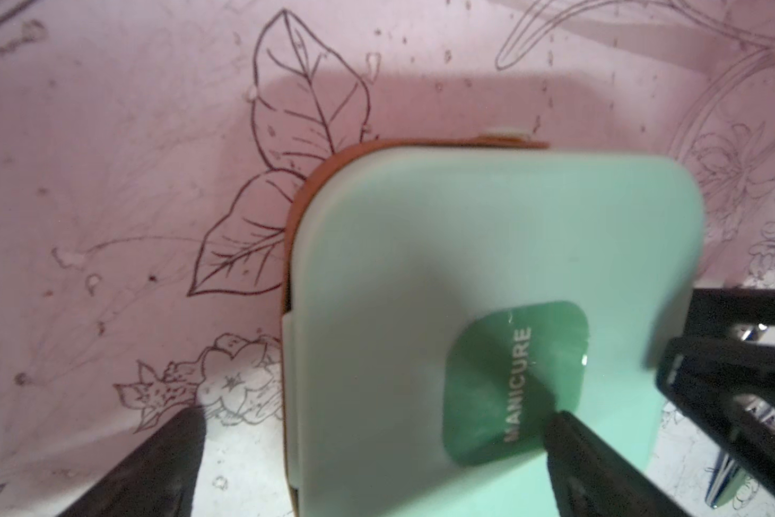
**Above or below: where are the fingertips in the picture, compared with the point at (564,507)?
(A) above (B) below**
A

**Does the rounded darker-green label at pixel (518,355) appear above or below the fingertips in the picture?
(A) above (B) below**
A

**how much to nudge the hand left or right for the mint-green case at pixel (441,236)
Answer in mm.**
13 millimeters right

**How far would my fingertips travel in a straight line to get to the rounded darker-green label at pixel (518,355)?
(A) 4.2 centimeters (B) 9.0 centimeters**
A

